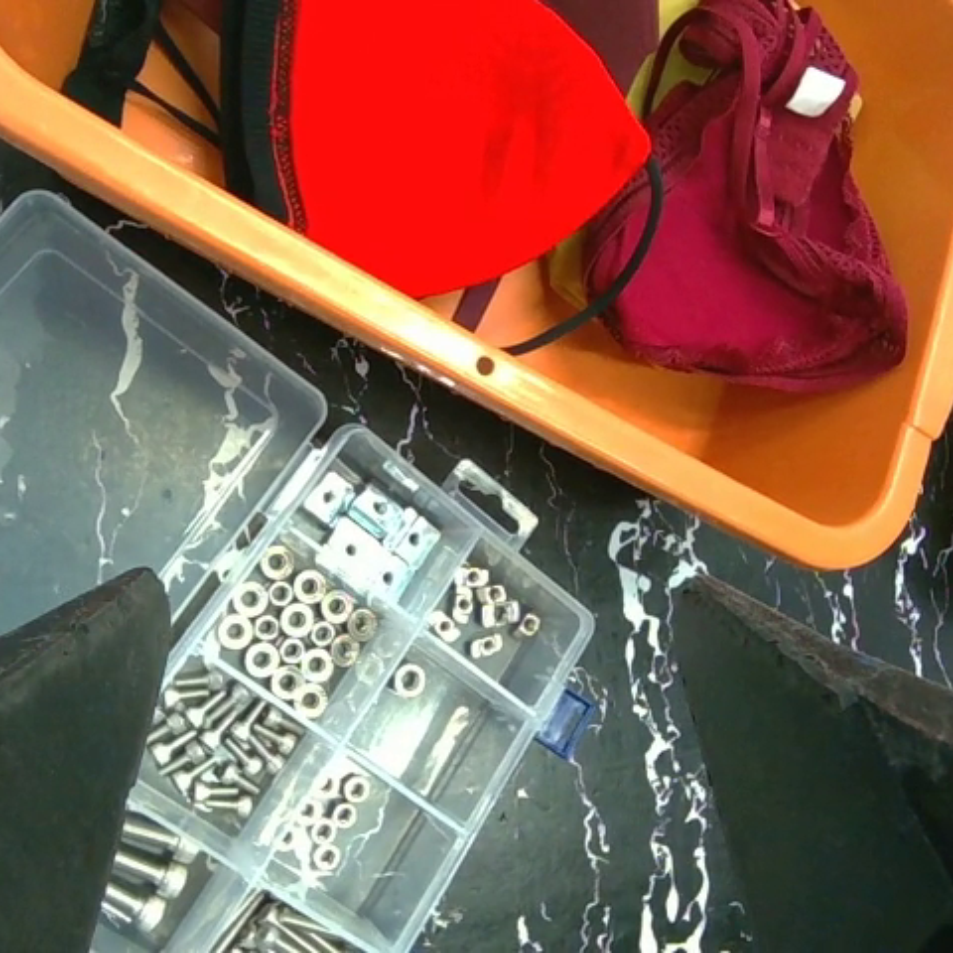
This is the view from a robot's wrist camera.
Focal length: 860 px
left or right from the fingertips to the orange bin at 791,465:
right
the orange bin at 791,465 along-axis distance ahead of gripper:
163 mm
